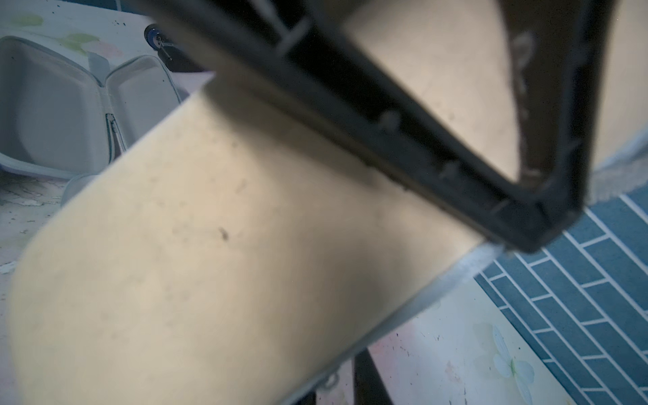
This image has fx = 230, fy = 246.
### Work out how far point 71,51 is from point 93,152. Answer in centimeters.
18.3 cm

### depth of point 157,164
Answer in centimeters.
6.0 cm

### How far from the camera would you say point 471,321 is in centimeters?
43.6 cm

